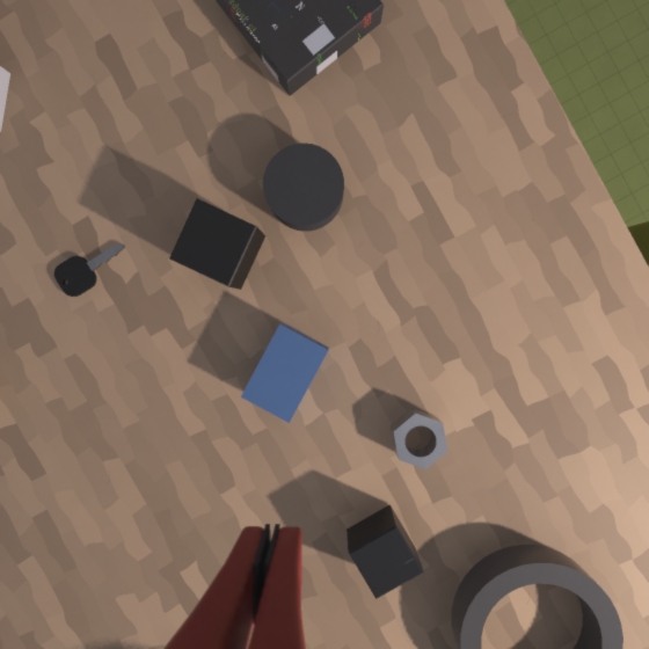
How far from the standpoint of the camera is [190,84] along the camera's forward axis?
0.326 m

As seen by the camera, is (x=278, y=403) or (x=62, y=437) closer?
(x=278, y=403)

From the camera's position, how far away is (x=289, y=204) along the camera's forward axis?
304 mm

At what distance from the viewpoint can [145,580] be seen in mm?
337

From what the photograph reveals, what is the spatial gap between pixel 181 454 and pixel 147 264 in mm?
131

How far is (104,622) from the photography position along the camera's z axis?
13.33 inches

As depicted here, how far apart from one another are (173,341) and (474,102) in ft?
0.841

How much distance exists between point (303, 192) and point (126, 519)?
0.250m

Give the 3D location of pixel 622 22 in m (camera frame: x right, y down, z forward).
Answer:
(0.755, -0.764, 1.237)

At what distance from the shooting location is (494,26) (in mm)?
321

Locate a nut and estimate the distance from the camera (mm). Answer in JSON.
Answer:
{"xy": [425, 452], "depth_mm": 320}

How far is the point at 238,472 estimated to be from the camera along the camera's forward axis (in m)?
0.334

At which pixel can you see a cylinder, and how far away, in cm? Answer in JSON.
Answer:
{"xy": [304, 187], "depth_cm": 30.3}

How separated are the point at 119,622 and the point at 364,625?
6.65 inches

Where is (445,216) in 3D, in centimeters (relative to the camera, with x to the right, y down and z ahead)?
(8.1, -7.2, 32.6)

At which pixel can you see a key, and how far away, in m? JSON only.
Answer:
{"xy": [82, 271], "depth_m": 0.327}

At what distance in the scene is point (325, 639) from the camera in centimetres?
33.6

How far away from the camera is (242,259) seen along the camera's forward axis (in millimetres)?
291

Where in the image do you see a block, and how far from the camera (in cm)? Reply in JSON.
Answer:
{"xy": [285, 372], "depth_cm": 30.7}

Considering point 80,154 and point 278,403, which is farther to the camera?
point 80,154
